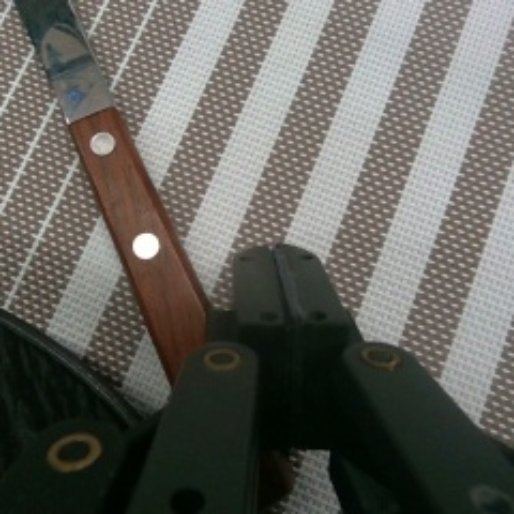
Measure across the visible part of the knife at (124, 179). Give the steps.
Real span: about 1.2 cm
Edge pixels: (95, 191), (145, 171)
Apparent span = sqrt((145 - 95)^2 + (191 - 171)^2) = 54 px
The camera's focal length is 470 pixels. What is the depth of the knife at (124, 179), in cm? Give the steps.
Distance = focal length * real span / apparent span = 470 * 1.2 / 54 = 10.4 cm
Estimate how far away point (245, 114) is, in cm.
12.2
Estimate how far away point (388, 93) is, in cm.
12.1
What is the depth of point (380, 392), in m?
0.061
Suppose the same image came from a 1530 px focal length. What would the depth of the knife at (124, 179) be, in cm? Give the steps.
Distance = focal length * real span / apparent span = 1530 * 1.2 / 54 = 34.0 cm
